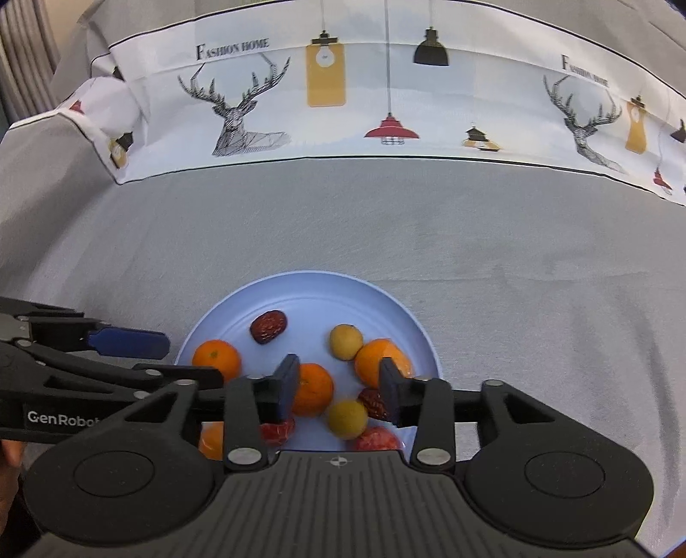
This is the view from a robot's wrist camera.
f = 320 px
Which way should the grey cloth at (539, 280) be pushed to move it toward the middle of the photo, left or right? left
Is a small leftward camera yaw a good way to centre the grey cloth at (539, 280)? no
